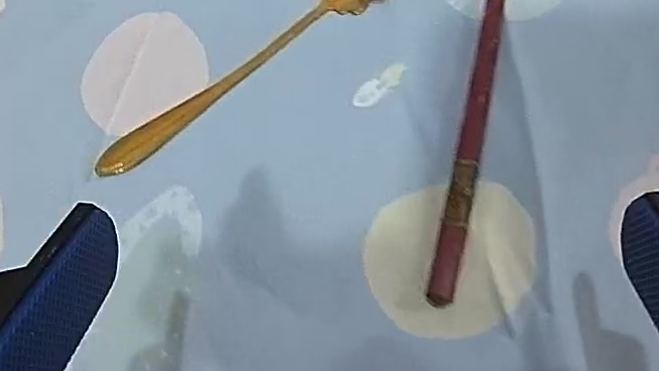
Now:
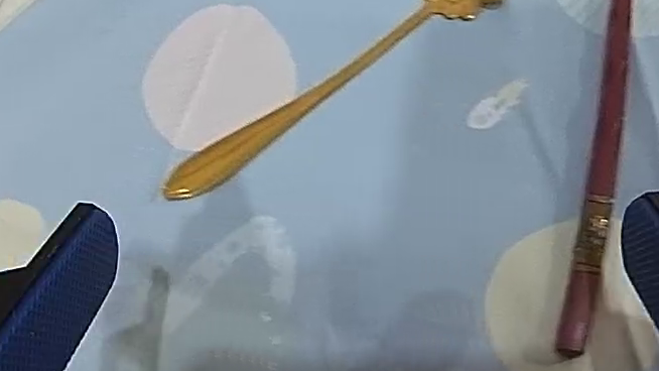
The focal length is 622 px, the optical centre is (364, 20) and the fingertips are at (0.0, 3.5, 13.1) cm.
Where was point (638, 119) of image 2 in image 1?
[507, 93]
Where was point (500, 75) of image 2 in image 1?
[383, 59]
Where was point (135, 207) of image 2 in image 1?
[74, 184]
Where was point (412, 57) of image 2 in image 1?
[307, 48]
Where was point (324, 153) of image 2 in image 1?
[228, 132]
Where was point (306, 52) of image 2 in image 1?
[217, 49]
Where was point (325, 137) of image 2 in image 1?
[231, 119]
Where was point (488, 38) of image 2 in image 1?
[374, 28]
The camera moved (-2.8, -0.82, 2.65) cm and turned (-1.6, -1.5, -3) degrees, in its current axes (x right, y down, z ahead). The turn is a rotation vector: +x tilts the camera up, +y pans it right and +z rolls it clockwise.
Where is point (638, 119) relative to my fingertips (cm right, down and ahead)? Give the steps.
In image 1: (507, 93)
Lens distortion: too large to triangulate
Depth by eye ≈ 15.8 cm
Right of the camera ≈ 7.6 cm
Down from the camera ≈ 2.7 cm
From the fingertips = (right, down, depth) − fingertips = (7.6, 2.7, 15.8) − (0.0, 3.5, 13.1) = (7.6, -0.8, 2.7) cm
Between the fingers? no
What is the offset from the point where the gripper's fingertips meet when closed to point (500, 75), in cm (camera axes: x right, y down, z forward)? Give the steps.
In image 1: (383, 59)
Lens distortion: small
Corrected for the turn = (383, 59) rotated by (1.6, 1.5, 3) degrees = (398, 43)
Shift in x = 398 − 500 = -102 px
Pixels from centre = 398 − 364 = 34 px
Depth = (focal length × move right − pixels from centre × move ahead) ÷ shift = (622 × (-2.8) − 34 × 2.65) ÷ (-102) = (-1741.6 − 90.1) ÷ (-102) = -1831.7 ÷ (-102) = 18.0 cm
Right of the camera = (x − centre x) × depth ÷ focal length = (500 − 364) × 18.0 ÷ 622 = 3.9 cm
Down from the camera = (y − centre y) × depth ÷ focal length = (75 − 20) × 18.0 ÷ 622 = 1.6 cm
From the fingertips = (right, down, depth) − fingertips = (3.9, 1.6, 18.0) − (0.0, 3.5, 13.1) = (3.9, -1.9, 4.9) cm
Between the fingers? no
